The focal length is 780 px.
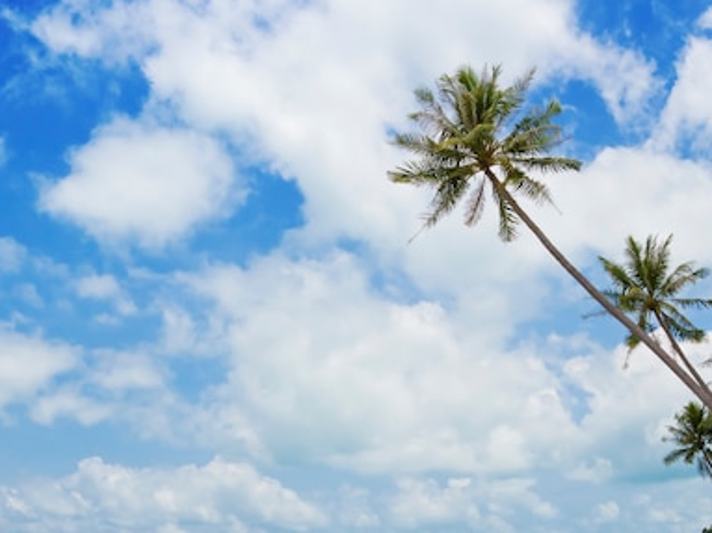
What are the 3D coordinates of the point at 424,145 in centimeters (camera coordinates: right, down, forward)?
(184, -324, 2136)

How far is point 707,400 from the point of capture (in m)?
19.6

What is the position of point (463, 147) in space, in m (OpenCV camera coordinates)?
(2.86, -3.15, 21.16)

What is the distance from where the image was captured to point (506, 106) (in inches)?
847

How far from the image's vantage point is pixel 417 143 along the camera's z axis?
70.6 feet

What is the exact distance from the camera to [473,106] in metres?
21.3

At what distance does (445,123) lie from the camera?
21534 mm

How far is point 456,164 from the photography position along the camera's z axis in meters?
21.4

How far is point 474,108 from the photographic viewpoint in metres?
21.3

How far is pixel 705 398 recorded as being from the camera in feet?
64.6

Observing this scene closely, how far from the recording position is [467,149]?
21.2 meters
